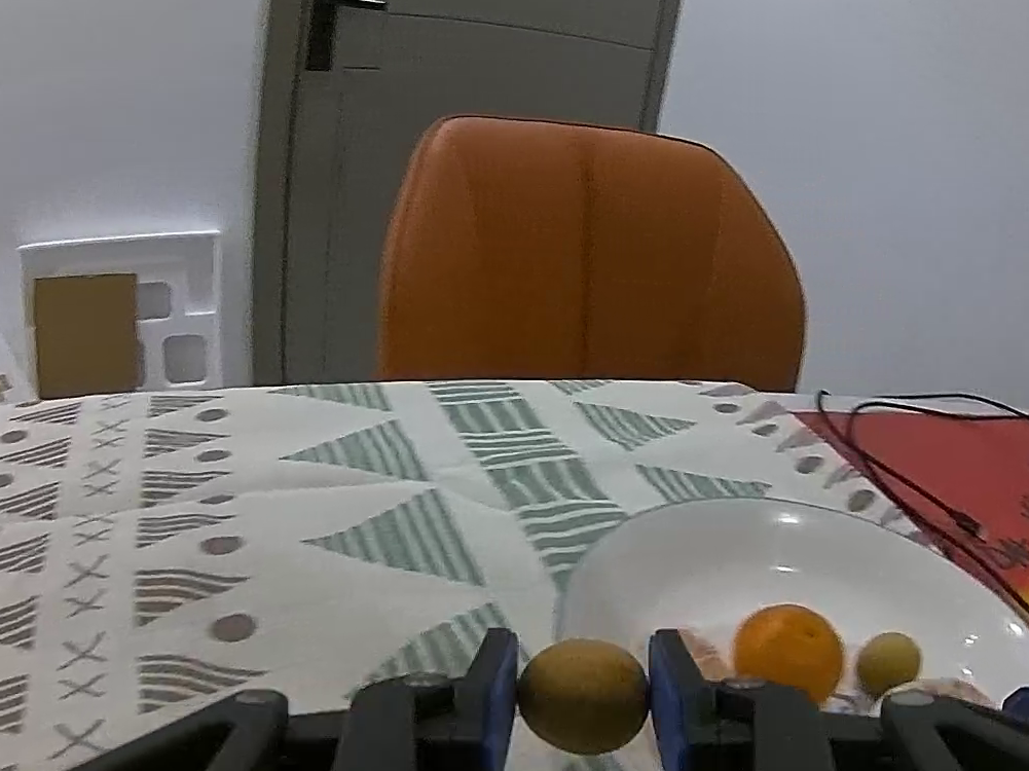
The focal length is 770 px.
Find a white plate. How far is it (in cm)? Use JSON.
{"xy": [697, 546], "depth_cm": 32.0}
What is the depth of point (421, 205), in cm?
61.7
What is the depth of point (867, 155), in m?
1.063
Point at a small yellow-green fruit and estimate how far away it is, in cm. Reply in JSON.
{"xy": [888, 662], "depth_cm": 27.8}
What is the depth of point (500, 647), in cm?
12.7
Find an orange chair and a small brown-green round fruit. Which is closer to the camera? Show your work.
Orange chair: at (589, 252), depth ≈ 75.8 cm
Small brown-green round fruit: at (583, 692), depth ≈ 13.0 cm
Depths: 13.0 < 75.8
Closer: small brown-green round fruit
